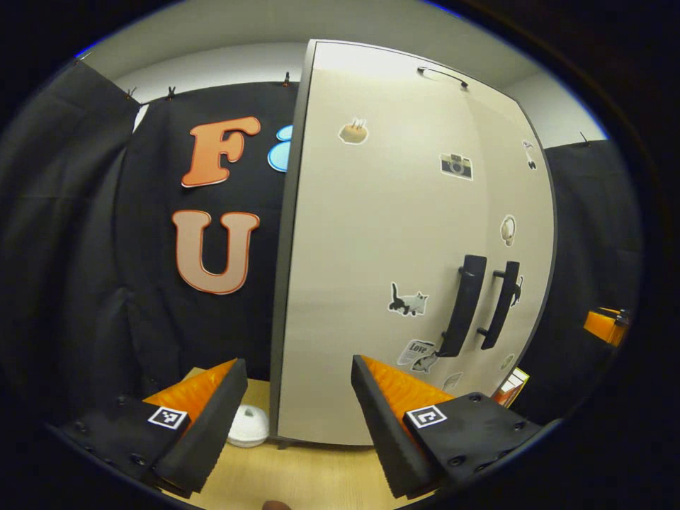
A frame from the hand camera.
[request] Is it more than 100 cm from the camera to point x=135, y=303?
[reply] no
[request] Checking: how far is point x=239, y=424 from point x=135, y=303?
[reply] roughly 63.0 cm
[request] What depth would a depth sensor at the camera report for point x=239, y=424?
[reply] The depth is 35.6 cm.
